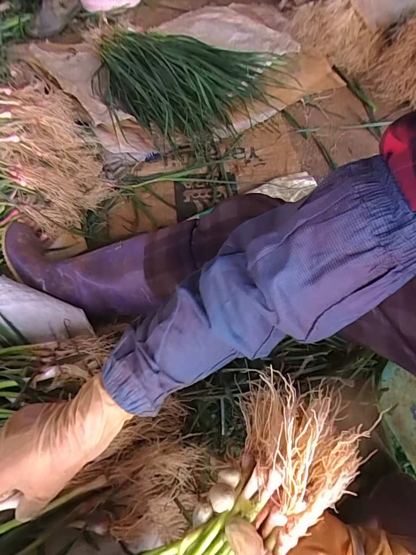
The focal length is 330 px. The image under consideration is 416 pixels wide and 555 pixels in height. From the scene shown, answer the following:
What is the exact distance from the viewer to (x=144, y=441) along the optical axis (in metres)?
0.41

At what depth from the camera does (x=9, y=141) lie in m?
0.61

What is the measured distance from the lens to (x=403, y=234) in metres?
0.20

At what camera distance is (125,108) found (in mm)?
896

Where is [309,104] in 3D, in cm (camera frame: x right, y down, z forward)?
(31.9, -54.3, 104.1)

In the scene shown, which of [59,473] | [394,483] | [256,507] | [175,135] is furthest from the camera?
[175,135]

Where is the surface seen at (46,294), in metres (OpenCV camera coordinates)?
(-0.290, 0.031, 0.595)

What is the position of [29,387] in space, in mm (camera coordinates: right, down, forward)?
(-232, 143, 432)

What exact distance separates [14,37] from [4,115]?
2.702 ft

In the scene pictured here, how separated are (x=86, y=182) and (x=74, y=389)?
1.714 feet

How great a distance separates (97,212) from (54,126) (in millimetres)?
215

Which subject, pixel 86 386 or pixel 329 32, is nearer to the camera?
pixel 86 386

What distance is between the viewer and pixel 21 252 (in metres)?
0.65

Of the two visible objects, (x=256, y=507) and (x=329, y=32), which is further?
(x=329, y=32)

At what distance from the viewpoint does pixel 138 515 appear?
0.37 meters

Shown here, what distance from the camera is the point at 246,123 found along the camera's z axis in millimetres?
965

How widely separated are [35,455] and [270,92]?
103.5 cm

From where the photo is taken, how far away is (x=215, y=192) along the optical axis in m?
0.85

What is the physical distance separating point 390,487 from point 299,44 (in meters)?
1.29

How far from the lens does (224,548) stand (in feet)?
0.86

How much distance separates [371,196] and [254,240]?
9.0cm

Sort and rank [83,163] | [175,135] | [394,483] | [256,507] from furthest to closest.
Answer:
[175,135]
[83,163]
[394,483]
[256,507]

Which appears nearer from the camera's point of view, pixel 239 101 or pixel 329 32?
pixel 239 101
